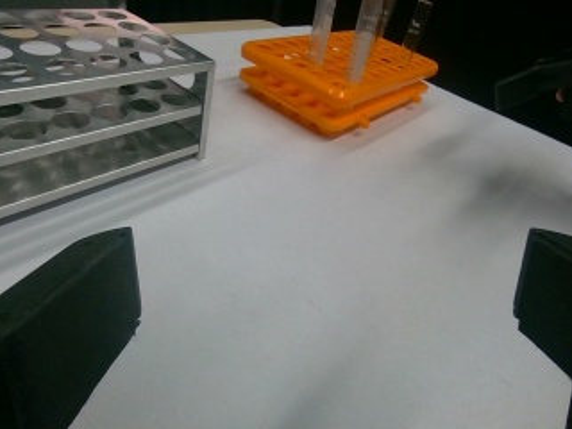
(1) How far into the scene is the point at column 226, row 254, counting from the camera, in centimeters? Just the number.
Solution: 22.3
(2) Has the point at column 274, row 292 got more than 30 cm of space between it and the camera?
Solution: No.
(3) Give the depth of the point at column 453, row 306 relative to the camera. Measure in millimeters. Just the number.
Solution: 233
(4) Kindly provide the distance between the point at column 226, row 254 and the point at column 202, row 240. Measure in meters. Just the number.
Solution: 0.017
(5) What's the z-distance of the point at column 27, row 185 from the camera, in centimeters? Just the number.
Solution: 20.1
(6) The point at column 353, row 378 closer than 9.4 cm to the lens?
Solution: No.
